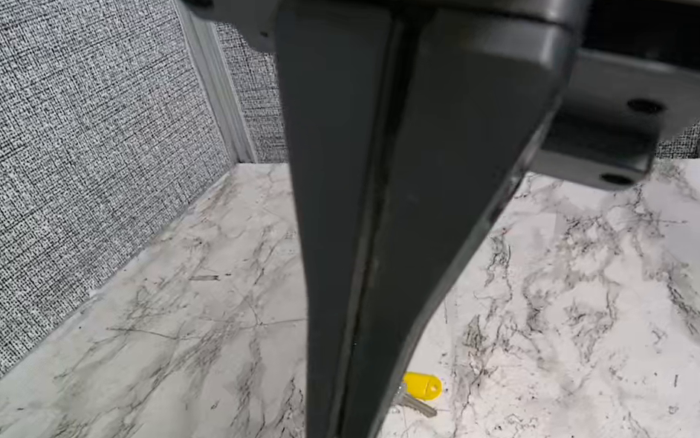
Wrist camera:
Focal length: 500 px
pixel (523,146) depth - 7.4 centimeters.
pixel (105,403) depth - 47.5 centimeters.
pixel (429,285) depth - 8.2 centimeters.
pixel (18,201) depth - 61.0 centimeters.
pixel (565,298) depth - 46.1 centimeters.
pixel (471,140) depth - 7.6 centimeters.
